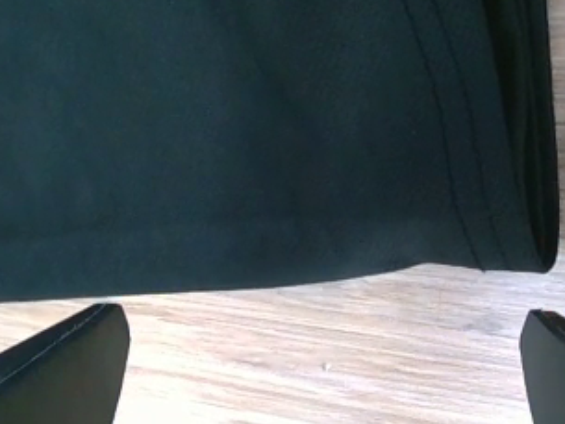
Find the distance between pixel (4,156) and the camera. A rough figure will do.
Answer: 9 in.
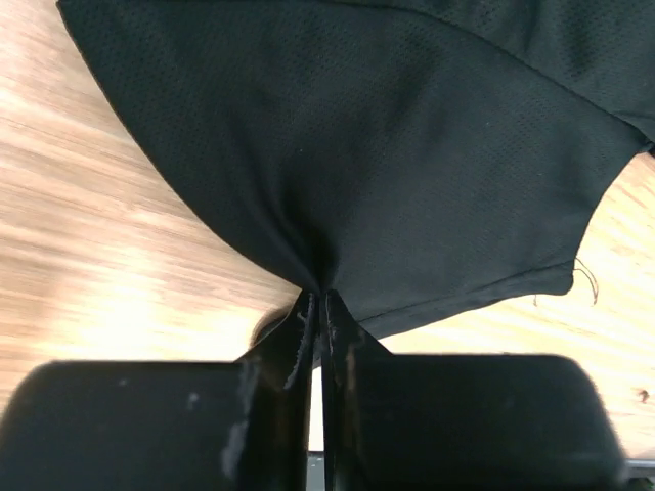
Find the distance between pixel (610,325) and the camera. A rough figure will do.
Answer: 9 in.
